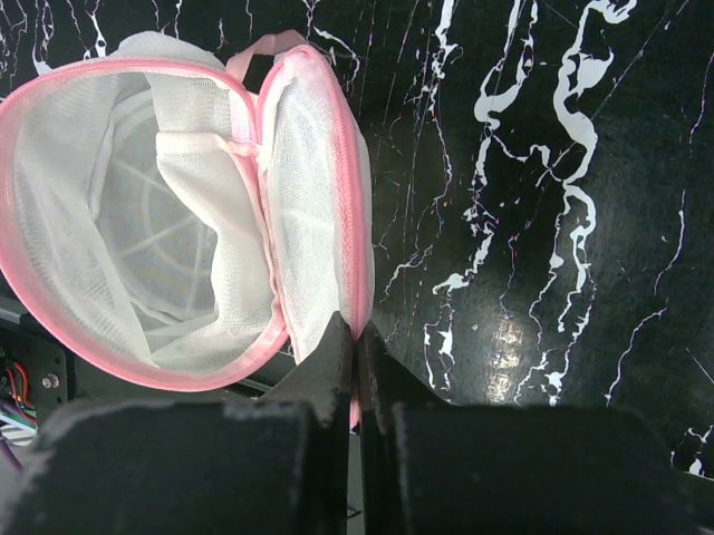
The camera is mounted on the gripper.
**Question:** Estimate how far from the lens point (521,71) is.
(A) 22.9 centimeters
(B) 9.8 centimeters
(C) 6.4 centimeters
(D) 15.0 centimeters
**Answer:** A

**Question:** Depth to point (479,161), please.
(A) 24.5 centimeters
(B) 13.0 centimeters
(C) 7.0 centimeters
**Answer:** A

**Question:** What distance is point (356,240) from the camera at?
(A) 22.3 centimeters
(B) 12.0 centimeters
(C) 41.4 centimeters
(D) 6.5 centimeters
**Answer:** B

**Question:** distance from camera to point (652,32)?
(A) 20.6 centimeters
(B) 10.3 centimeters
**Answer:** A

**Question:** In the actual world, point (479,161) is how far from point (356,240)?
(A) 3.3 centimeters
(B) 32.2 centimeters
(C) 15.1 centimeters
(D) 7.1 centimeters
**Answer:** C

